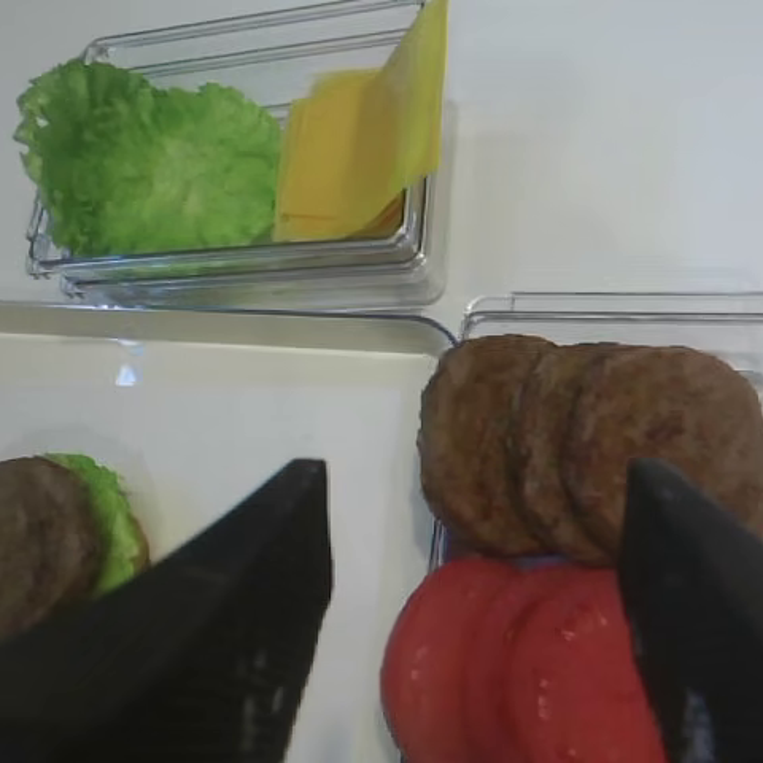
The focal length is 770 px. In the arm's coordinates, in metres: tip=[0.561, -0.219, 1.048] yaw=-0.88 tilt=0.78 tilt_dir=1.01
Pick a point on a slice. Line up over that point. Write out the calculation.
Slice: pixel (433, 631)
Spot straight below the gripper: (629, 595)
Offset right in the picture ≈ -0.063 m
Offset up in the picture ≈ -0.015 m
Picture right, in the arm's axes = (cos(yaw), sin(yaw)) = (cos(-0.88), sin(-0.88)) = (0.637, -0.771)
Picture up, in the arm's axes = (-sin(yaw), cos(yaw)) = (0.771, 0.637)
Move = offset right × picture right + offset up × picture up = -0.063 × (0.637, -0.771) + (-0.015) × (0.771, 0.637) = (-0.052, 0.039) m
New position = tip + move = (0.561, -0.219) + (-0.052, 0.039) = (0.509, -0.180) m
Length of the move = √((-0.052)² + 0.039²) = 0.065 m
Lined up already (within 0.02 m)? 0.065 ≥ 0.02, so no
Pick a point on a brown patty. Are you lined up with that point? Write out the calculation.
Brown patty: pixel (670, 404)
Spot straight below the gripper: (629, 595)
Offset right in the picture ≈ 0.024 m
Offset up in the picture ≈ 0.070 m
Picture right, in the arm's axes = (cos(yaw), sin(yaw)) = (cos(-0.88), sin(-0.88)) = (0.637, -0.771)
Picture up, in the arm's axes = (-sin(yaw), cos(yaw)) = (0.771, 0.637)
Move = offset right × picture right + offset up × picture up = 0.024 × (0.637, -0.771) + 0.070 × (0.771, 0.637) = (0.069, 0.026) m
New position = tip + move = (0.561, -0.219) + (0.069, 0.026) = (0.630, -0.193) m
Length of the move = √(0.069² + 0.026²) = 0.074 m
Lined up (within 0.02 m)? 0.074 ≥ 0.02, so no
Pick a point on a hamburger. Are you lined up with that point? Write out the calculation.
Hamburger: pixel (54, 536)
Spot straight below the gripper: (629, 595)
Offset right in the picture ≈ -0.243 m
Offset up in the picture ≈ 0.025 m
Picture right, in the arm's axes = (cos(yaw), sin(yaw)) = (cos(-0.88), sin(-0.88)) = (0.637, -0.771)
Picture up, in the arm's axes = (-sin(yaw), cos(yaw)) = (0.771, 0.637)
Move = offset right × picture right + offset up × picture up = -0.243 × (0.637, -0.771) + 0.025 × (0.771, 0.637) = (-0.136, 0.203) m
New position = tip + move = (0.561, -0.219) + (-0.136, 0.203) = (0.425, -0.016) m
Length of the move = √((-0.136)² + 0.203²) = 0.244 m
Lined up (within 0.02 m)? 0.244 ≥ 0.02, so no
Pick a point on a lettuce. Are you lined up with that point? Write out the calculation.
Lettuce: pixel (140, 167)
Spot straight below the gripper: (629, 595)
Offset right in the picture ≈ -0.239 m
Offset up in the picture ≈ 0.217 m
Picture right, in the arm's axes = (cos(yaw), sin(yaw)) = (cos(-0.88), sin(-0.88)) = (0.637, -0.771)
Picture up, in the arm's axes = (-sin(yaw), cos(yaw)) = (0.771, 0.637)
Move = offset right × picture right + offset up × picture up = -0.239 × (0.637, -0.771) + 0.217 × (0.771, 0.637) = (0.015, 0.322) m
New position = tip + move = (0.561, -0.219) + (0.015, 0.322) = (0.576, 0.103) m
Length of the move = √(0.015² + 0.322²) = 0.322 m
Lined up (within 0.02 m)? 0.322 ≥ 0.02, so no
